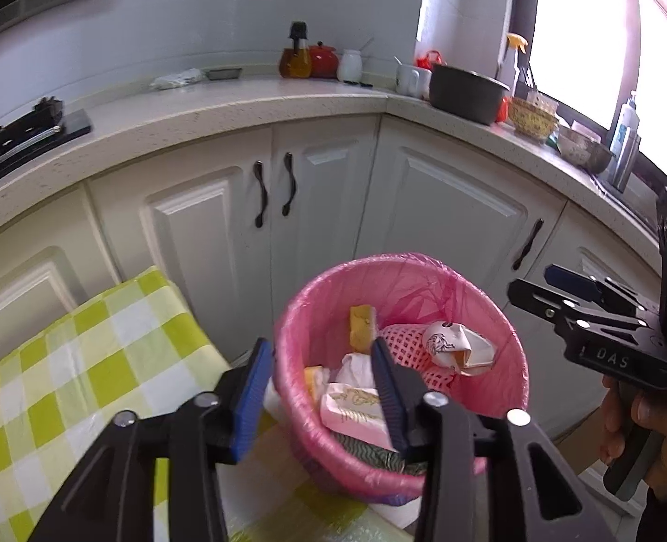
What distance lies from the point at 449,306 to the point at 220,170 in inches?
14.56

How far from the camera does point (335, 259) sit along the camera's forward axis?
2.680 feet

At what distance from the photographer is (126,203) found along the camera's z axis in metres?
0.295

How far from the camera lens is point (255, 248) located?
1.787 feet

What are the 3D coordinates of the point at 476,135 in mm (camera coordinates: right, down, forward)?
(274, -256, 451)

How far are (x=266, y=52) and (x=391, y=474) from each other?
1.166 m

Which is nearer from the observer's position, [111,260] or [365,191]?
[111,260]

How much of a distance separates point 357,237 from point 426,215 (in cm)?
23.8

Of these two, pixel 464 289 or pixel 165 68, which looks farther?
pixel 165 68

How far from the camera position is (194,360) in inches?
10.38

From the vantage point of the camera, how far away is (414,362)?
0.306 metres

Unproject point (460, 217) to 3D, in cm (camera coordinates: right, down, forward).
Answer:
(28.0, -11.8, 58.2)

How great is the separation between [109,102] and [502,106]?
3.511 ft

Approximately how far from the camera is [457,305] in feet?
1.017

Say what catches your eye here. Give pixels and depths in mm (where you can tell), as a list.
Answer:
- crumpled white paper cup [454,344]: 261 mm
- white paper bag [352,410]: 237 mm
- green-and-white checked cloth [67,365]
- pink liner [420,267]: 312 mm

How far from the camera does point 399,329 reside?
332 mm

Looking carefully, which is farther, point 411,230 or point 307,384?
point 411,230

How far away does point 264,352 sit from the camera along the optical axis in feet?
0.351
